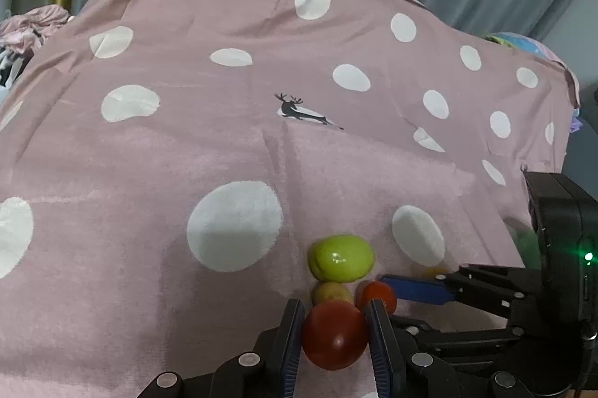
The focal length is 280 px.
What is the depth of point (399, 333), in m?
0.096
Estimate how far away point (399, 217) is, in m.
0.276
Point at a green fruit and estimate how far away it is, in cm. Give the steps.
Location: (342, 257)
Edges: (341, 234), (341, 282)
Size in pixels = 282 - 234 = 48 px
True size ≈ 3.2 cm
Distance = focal length * true size / size in pixels = 280 * 3.2 / 48 = 18.7 cm
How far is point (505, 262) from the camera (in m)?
0.280
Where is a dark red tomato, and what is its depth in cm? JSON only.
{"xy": [334, 335], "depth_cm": 10.3}
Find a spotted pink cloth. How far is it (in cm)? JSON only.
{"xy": [236, 104], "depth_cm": 27.4}
